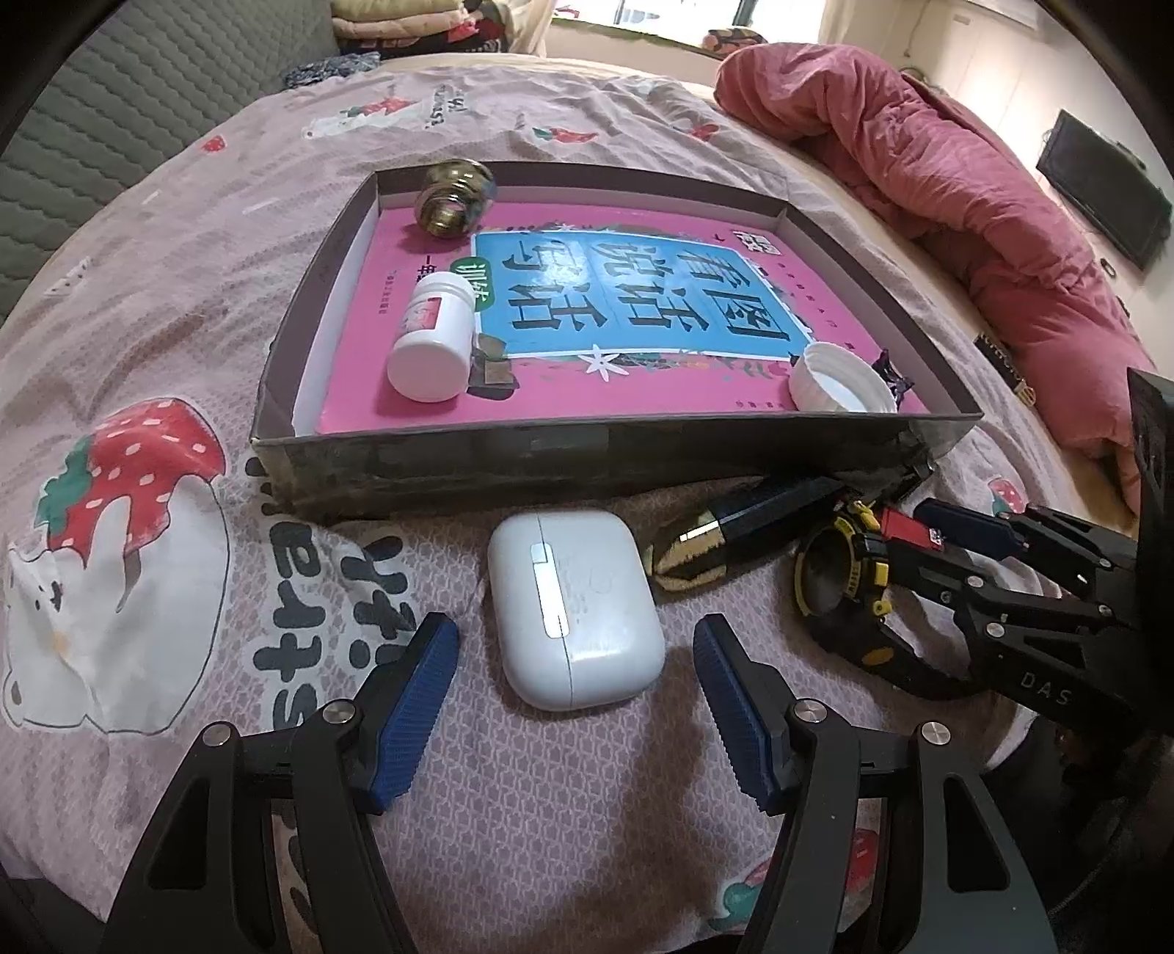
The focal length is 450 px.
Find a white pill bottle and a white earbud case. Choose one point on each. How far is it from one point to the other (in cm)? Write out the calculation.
White pill bottle: at (434, 338), depth: about 12.5 cm
White earbud case: at (577, 609), depth: about 11.3 cm
Gap across the image: about 8.8 cm
Depth gap = 12.5 - 11.3 = 1.2 cm
Straight-line distance = sqrt(gap across the image^2 + depth gap^2) = sqrt(8.8^2 + 1.2^2) = 8.9 cm
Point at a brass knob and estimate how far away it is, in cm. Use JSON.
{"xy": [451, 195], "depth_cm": 18.4}
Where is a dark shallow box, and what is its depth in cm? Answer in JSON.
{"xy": [587, 456], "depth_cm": 12.6}
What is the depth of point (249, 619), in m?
0.100
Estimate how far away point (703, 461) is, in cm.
14.0
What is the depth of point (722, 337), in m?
0.191
